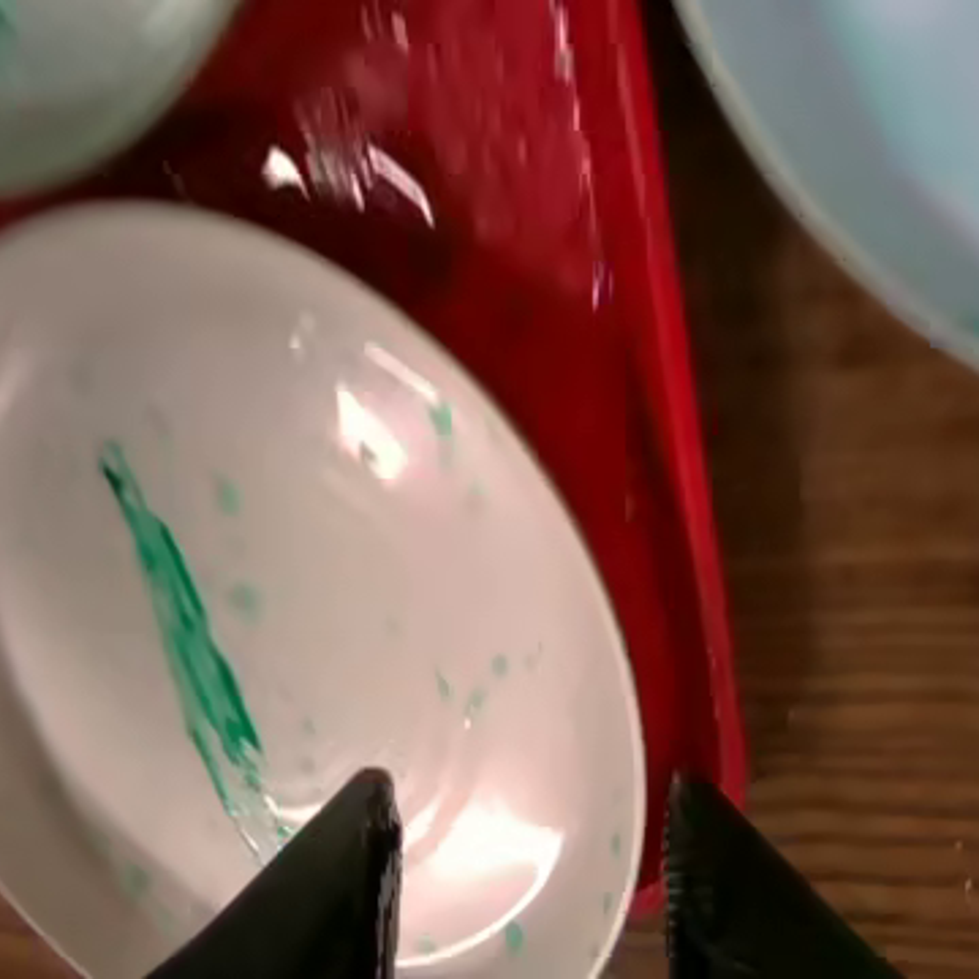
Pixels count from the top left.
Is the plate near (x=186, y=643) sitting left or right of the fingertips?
left
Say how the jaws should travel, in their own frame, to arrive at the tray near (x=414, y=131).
left 2.1 centimeters; up 6.3 centimeters; forward 9.5 centimeters
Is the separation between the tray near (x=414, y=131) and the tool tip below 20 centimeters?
yes
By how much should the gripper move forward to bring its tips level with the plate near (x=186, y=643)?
10.1 centimeters
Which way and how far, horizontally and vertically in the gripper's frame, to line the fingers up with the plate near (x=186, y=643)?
left 8.2 centimeters; down 4.9 centimeters
